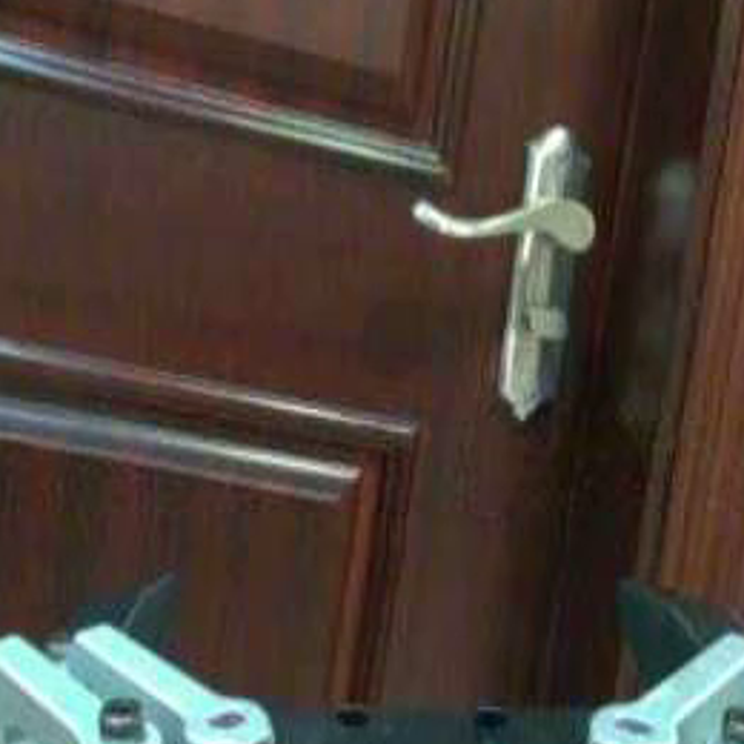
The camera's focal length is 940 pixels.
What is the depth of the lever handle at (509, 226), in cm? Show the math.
Real size ~ 11.8 cm
Edges: (424, 226), (593, 226)
Apparent size = 593 - 424 = 169 px
Depth = focal length * real size / apparent size = 940 * 11.8 / 169 = 65.6 cm
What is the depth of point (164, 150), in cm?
61.0
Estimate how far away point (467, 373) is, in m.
0.656
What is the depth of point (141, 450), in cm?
61.7
